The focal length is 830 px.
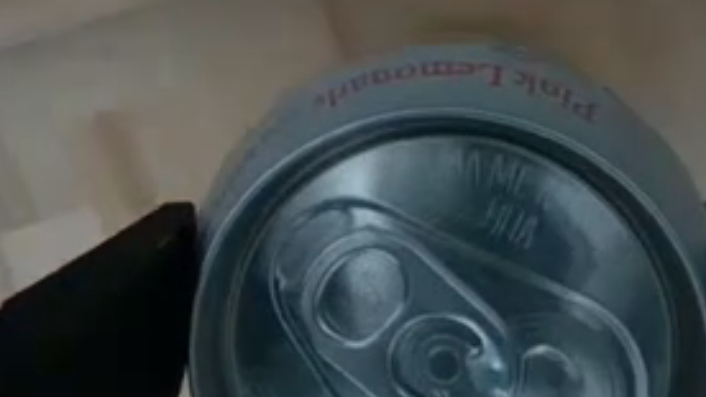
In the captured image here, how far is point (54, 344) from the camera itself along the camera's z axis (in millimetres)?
70

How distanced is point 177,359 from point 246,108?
0.398 ft

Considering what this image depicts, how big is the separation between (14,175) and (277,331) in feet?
0.591

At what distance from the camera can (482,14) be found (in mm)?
183

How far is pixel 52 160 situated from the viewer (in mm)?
238

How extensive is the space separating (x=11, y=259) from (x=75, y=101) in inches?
2.42

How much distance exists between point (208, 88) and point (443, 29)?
6.4cm

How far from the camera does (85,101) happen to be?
0.226 meters

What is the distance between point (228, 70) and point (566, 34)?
84 millimetres

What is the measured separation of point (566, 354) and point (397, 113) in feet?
0.096

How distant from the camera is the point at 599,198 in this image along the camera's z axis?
0.083m

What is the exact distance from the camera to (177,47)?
0.211 metres

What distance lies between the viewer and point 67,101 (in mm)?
228

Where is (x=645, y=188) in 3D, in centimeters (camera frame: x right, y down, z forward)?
(2.9, -0.1, 8.3)

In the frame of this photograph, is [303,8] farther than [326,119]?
Yes

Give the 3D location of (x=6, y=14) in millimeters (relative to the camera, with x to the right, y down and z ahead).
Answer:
(-73, -39, 173)

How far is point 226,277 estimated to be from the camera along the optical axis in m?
0.091

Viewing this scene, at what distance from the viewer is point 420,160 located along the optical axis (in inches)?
3.33

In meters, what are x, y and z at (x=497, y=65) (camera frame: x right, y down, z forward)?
(0.016, -0.015, 0.089)
